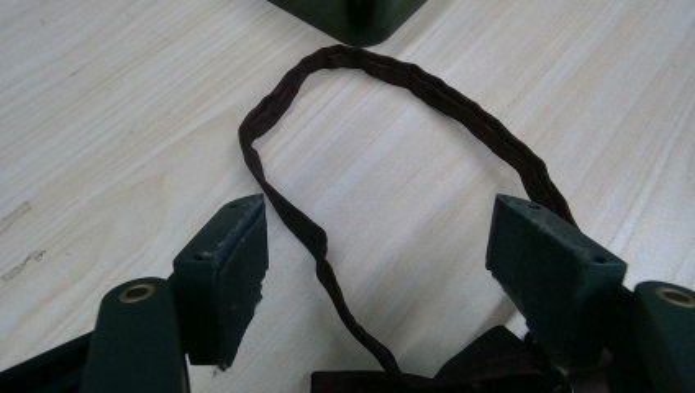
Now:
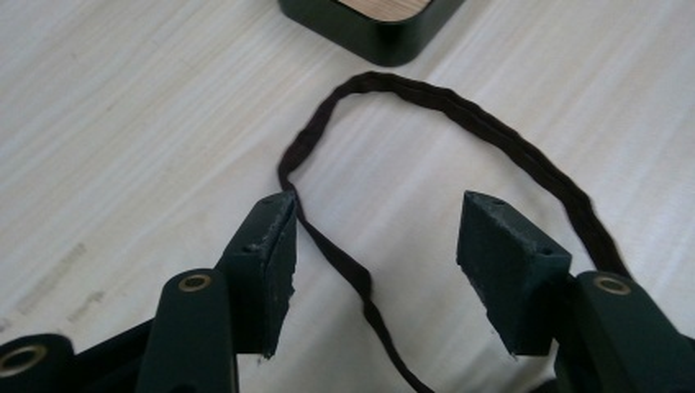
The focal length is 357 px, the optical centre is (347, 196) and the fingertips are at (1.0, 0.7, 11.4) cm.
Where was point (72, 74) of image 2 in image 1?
[40, 39]
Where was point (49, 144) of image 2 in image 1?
[5, 104]
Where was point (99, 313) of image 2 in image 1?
[37, 272]
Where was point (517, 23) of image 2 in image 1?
[483, 15]
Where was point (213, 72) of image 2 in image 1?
[185, 44]
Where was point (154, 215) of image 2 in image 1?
[110, 176]
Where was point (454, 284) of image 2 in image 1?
[412, 252]
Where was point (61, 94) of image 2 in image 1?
[25, 57]
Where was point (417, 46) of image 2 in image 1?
[387, 29]
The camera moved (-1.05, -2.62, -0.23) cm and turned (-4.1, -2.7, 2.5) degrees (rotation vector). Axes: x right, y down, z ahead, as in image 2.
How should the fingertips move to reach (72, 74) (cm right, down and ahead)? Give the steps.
Same point in image 1: (40, 39)
Lens distortion: small
Corrected for the turn = (40, 39) rotated by (4.1, 2.7, -2.5) degrees = (52, 28)
Shift in y = 28 - 74 = -46 px
Pixels from centre = 28 - 196 = -168 px
Depth = (focal length × move down - pixels from centre × move ahead) / shift = (357 × (-2.62) - (-168) × (-0.23)) / (-46) = (-935.34 - 38.64) / (-46) = -973.98 / (-46) = 21.2 cm
Right of the camera ≈ -16.5 cm
Down from the camera ≈ -7.4 cm
Offset = (right, down, depth) - fingertips = (-16.5, -7.4, 21.2) - (1.0, 0.7, 11.4) = (-17.5, -8.1, 9.8) cm
Between the fingers? no
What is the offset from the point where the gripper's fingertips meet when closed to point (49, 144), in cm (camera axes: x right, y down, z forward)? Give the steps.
Same point in image 1: (5, 104)
Lens distortion: small
Corrected for the turn = (5, 104) rotated by (4.1, 2.7, -2.5) degrees = (26, 95)
Shift in y = 95 - 144 = -49 px
Pixels from centre = 95 - 196 = -101 px
Depth = (focal length × move down - pixels from centre × move ahead) / shift = (357 × (-2.62) - (-101) × (-0.23)) / (-49) = (-935.34 - 23.23) / (-49) = -958.57 / (-49) = 19.6 cm
Right of the camera = (x - centre x) × depth / focal length = (49 - 347) × 19.6 / 357 = -16.4 cm
Down from the camera = (y - centre y) × depth / focal length = (144 - 196) × 19.6 / 357 = -2.9 cm
Offset = (right, down, depth) - fingertips = (-16.4, -2.9, 19.6) - (1.0, 0.7, 11.4) = (-17.4, -3.6, 8.2) cm
Between the fingers? no
